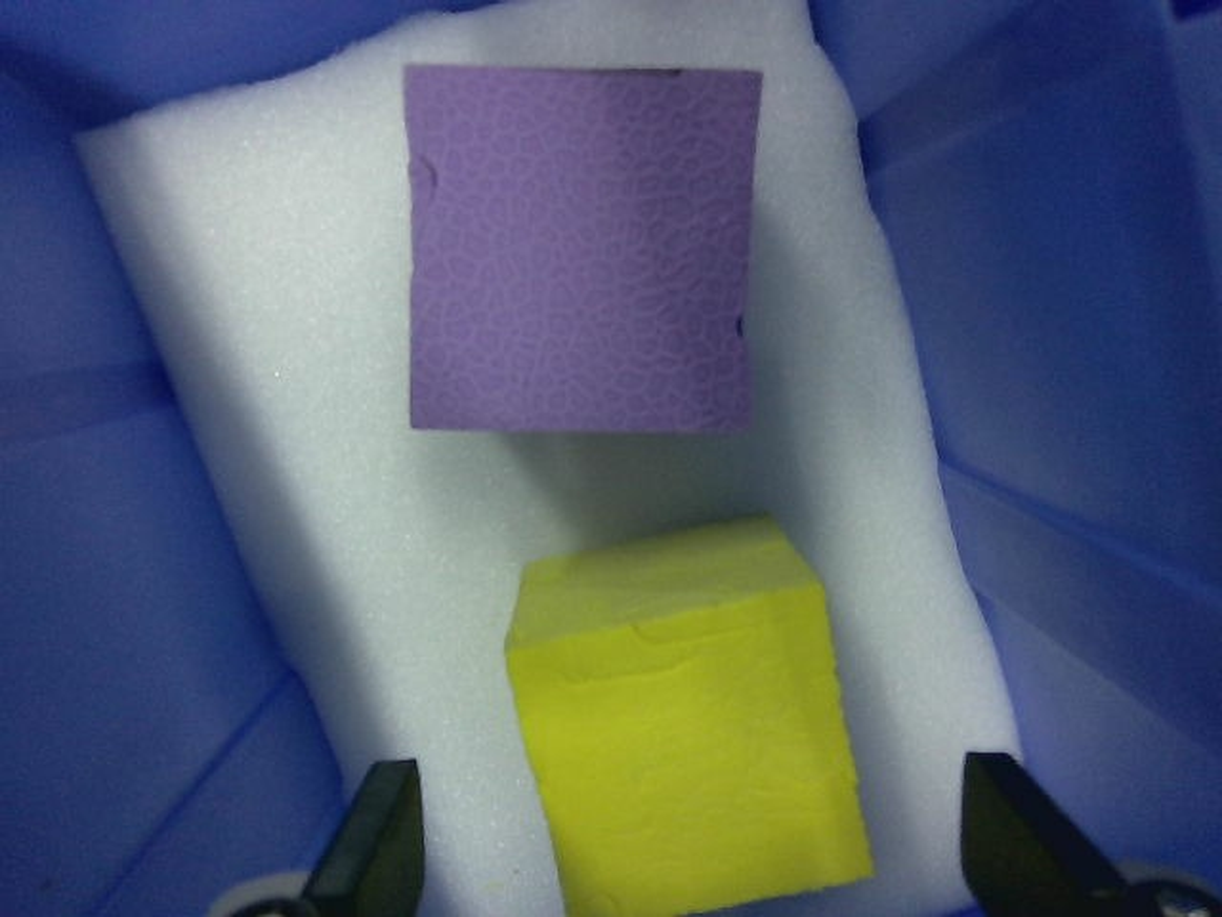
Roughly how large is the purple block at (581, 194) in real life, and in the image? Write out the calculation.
True span ≈ 5.9 cm
Edges: (579, 429), (583, 68)
Span in the image = sqrt((583 - 579)^2 + (429 - 68)^2) = 361 px
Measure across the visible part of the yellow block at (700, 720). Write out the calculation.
True span ≈ 5.9 cm
Edges: (528, 753), (840, 695)
Span in the image = sqrt((840 - 528)^2 + (753 - 695)^2) = 317 px
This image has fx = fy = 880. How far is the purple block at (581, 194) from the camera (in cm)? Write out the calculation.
Distance from the camera = focal length * true span / span in the image = 880 * 5.9 / 361 = 14.4 cm
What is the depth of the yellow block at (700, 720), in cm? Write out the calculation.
Distance from the camera = focal length * true span / span in the image = 880 * 5.9 / 317 = 16.4 cm
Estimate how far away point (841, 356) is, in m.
0.21
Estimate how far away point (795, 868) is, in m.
0.17
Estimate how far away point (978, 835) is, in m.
0.13
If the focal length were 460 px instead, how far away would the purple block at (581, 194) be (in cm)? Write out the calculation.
Distance from the camera = focal length * true span / span in the image = 460 * 5.9 / 361 = 7.5 cm
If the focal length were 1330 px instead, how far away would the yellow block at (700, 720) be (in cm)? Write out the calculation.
Distance from the camera = focal length * true span / span in the image = 1330 * 5.9 / 317 = 24.8 cm
